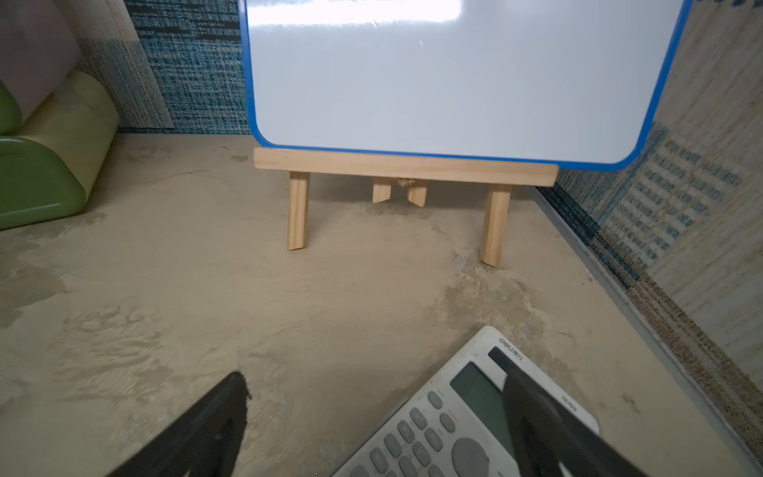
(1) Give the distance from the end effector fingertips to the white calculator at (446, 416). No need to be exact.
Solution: 0.08 m
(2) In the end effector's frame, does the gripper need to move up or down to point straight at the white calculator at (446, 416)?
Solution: down
